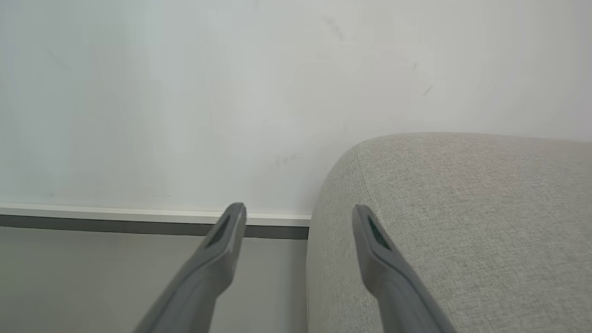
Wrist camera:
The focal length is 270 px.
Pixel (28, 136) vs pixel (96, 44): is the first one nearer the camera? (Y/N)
N.
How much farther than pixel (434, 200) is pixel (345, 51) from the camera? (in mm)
203 millimeters.
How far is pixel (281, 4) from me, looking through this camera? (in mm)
387 millimeters.
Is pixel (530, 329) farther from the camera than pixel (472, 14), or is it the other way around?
Pixel (472, 14).
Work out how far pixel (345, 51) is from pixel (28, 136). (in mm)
570 millimeters.
